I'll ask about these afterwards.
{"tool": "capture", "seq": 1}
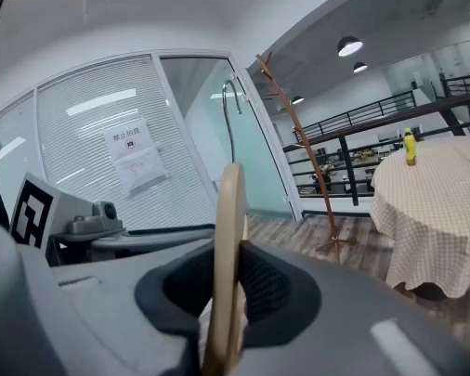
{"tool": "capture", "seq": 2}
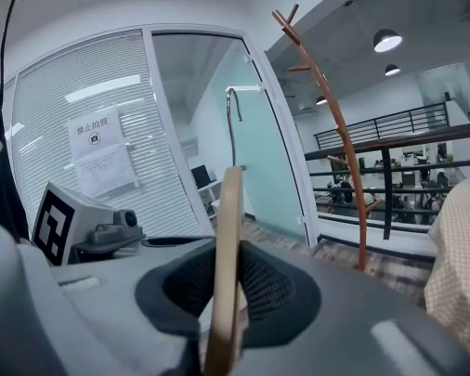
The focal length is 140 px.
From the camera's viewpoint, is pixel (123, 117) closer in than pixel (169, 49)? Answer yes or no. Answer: Yes.
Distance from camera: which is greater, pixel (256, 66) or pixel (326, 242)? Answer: Pixel (326, 242) is more distant.
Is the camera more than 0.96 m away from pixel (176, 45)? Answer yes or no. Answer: Yes.
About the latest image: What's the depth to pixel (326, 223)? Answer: About 1.59 m from the camera.
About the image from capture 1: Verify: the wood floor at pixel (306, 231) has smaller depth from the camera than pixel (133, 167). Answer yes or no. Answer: No.
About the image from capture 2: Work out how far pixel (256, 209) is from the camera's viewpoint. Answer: Close to 2.29 m.
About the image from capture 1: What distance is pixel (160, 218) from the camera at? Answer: About 1.03 m.
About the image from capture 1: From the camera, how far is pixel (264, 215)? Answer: It's 2.53 m away.
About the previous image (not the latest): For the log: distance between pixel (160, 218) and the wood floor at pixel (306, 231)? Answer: Around 1.65 m, point to point.
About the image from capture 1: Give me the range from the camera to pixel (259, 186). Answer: Somewhere near 2.26 m.
